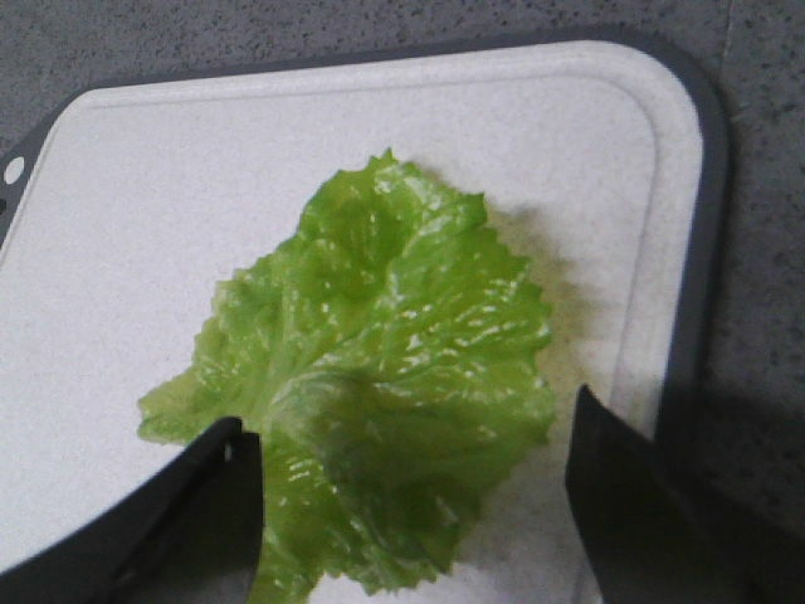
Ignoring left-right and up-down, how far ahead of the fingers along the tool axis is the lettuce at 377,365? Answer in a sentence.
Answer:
Measured along the approach axis, the fingertips are short of the lettuce at 377,365 by 1.2 in.
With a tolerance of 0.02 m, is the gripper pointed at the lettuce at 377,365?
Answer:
yes
